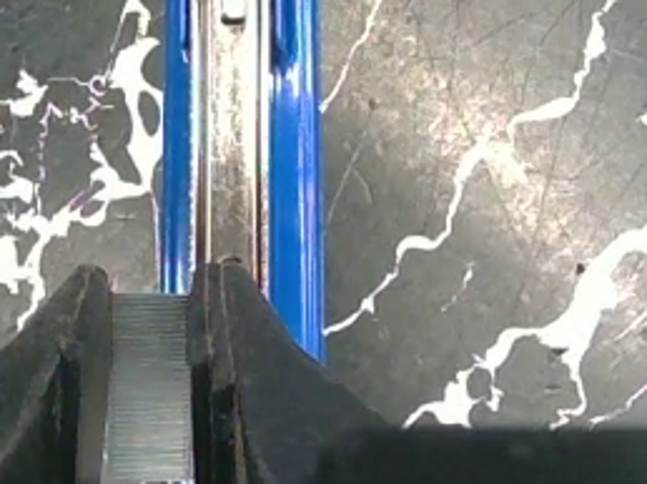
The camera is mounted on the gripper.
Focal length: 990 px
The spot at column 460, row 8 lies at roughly 22 centimeters from the camera.
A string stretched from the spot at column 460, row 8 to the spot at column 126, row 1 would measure 7 centimeters.
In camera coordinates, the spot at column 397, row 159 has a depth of 22 centimeters.
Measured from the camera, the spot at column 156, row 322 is 14 centimeters away.
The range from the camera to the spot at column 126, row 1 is 22 centimeters.
